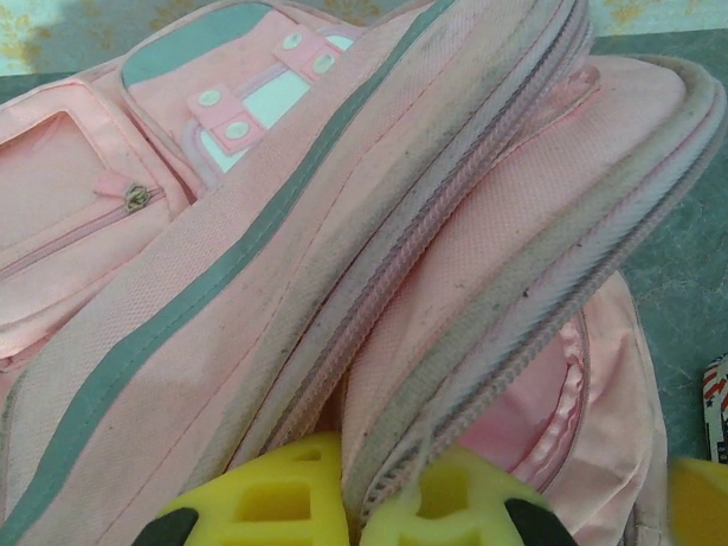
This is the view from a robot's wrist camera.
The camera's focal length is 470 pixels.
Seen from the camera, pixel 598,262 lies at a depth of 2.6 in.
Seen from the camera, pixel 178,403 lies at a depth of 3.8 in.
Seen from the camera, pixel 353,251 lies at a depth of 2.9 in.
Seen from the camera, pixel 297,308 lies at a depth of 3.0 in.
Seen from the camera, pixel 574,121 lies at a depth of 3.0 in.
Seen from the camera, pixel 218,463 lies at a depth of 3.1 in.
